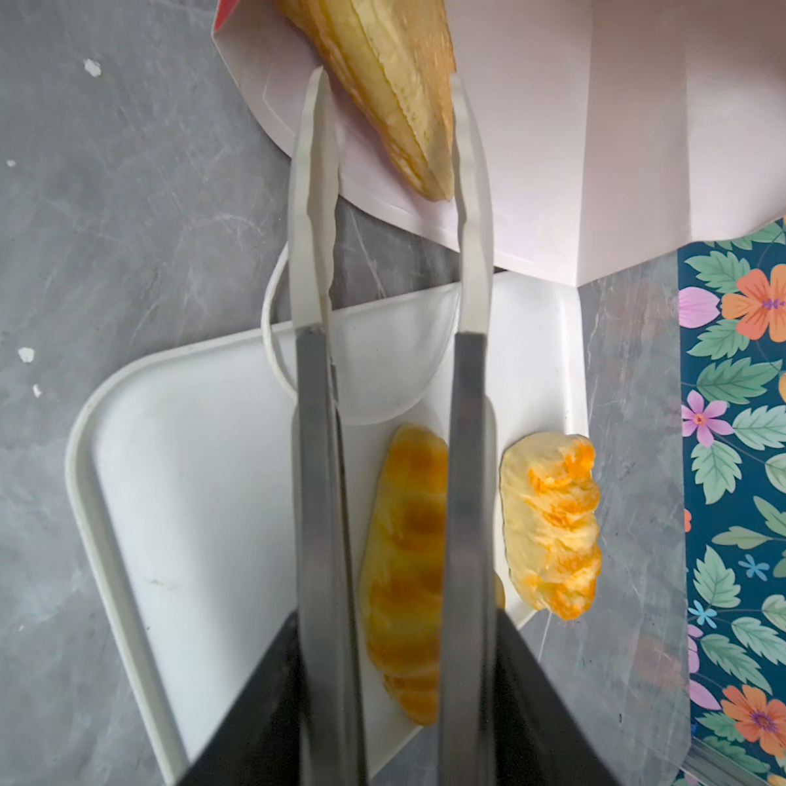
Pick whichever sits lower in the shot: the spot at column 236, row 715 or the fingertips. the spot at column 236, row 715
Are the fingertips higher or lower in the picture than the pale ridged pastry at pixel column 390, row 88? lower
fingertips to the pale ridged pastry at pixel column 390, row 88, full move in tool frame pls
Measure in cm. 0.1 cm right, then 10.4 cm up, then 12.1 cm forward
